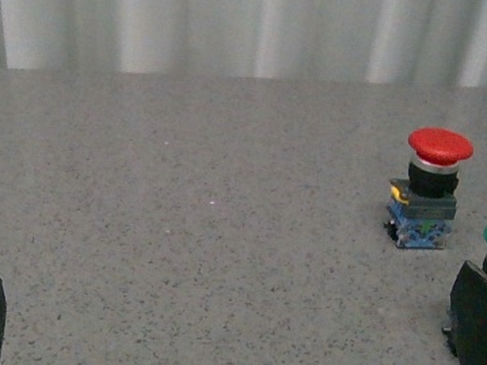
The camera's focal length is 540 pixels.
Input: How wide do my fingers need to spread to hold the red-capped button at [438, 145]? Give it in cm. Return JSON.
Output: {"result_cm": 3.6}
